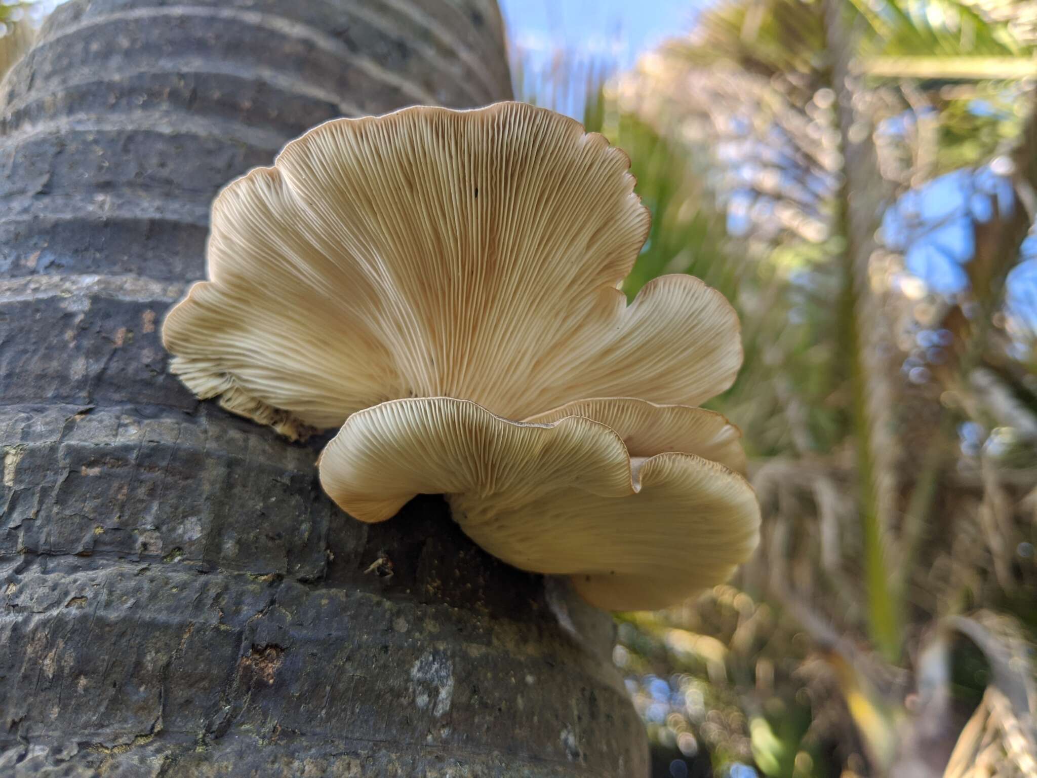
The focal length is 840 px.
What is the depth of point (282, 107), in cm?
24.4
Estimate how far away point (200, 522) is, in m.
0.180
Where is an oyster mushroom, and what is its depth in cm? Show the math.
Location: (482, 343)
Edges: (233, 182), (756, 526)
Span in the image = sqrt((756 - 233)^2 + (526 - 182)^2) = 626 px
Actual span ≈ 15.0 cm
Depth = focal length * actual span / span in the image = 840 * 15.0 / 626 = 20.1 cm
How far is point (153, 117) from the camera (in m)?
0.232
